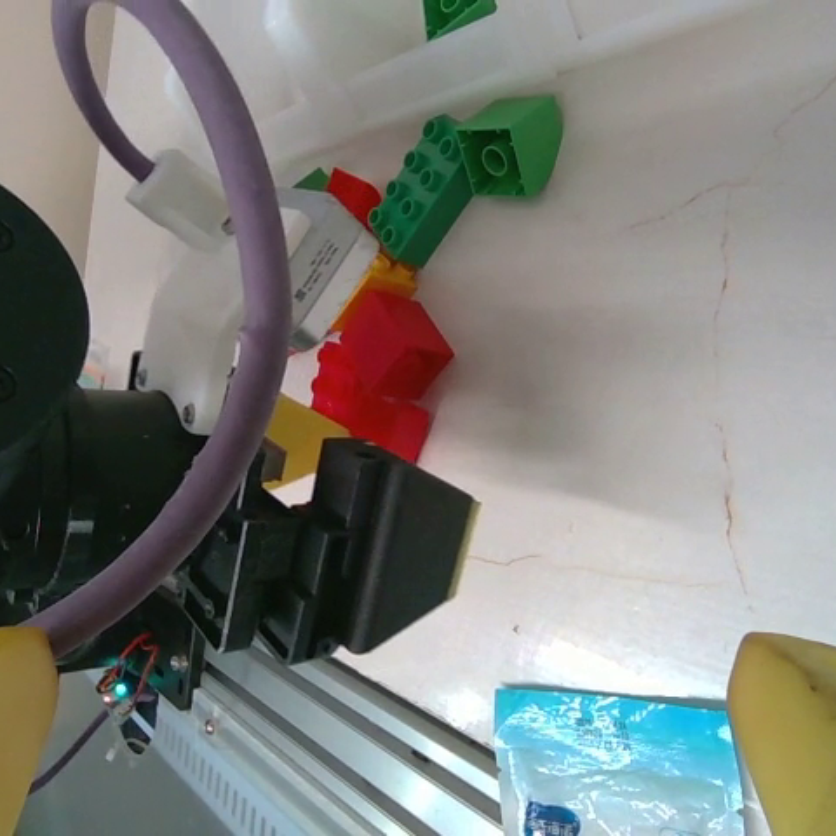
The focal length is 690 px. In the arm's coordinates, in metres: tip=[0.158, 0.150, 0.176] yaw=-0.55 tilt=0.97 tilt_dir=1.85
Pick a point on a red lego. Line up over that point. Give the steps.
Red lego: pixel (396, 349)
Spot straight below the gripper: (796, 575)
Offset right in the image ≈ -0.145 m
Offset up in the image ≈ 0.089 m
Image right, in the arm's axes = (cos(yaw), sin(yaw)) = (cos(-0.55), sin(-0.55)) = (0.853, -0.523)
Image up, in the arm's axes = (-sin(yaw), cos(yaw)) = (0.523, 0.853)
Move = offset right × image right + offset up × image up = -0.145 × (0.853, -0.523) + 0.089 × (0.523, 0.853) = (-0.077, 0.152) m
Target = tip + move = (0.158, 0.150) + (-0.077, 0.152) = (0.081, 0.302) m
Length of the move = √((-0.077)² + 0.152²) = 0.170 m
Lined up before moving (within 0.02 m)? 0.170 ≥ 0.02, so no
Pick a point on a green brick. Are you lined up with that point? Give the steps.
Green brick: pixel (427, 195)
Spot straight below the gripper: (796, 575)
Offset right in the image ≈ -0.137 m
Offset up in the image ≈ 0.161 m
Image right, in the arm's axes = (cos(yaw), sin(yaw)) = (cos(-0.55), sin(-0.55)) = (0.853, -0.523)
Image up, in the arm's axes = (-sin(yaw), cos(yaw)) = (0.523, 0.853)
Move = offset right × image right + offset up × image up = -0.137 × (0.853, -0.523) + 0.161 × (0.523, 0.853) = (-0.033, 0.209) m
Target = tip + move = (0.158, 0.150) + (-0.033, 0.209) = (0.125, 0.359) m
Length of the move = √((-0.033)² + 0.209²) = 0.212 m
Lined up (within 0.02 m)? 0.212 ≥ 0.02, so no
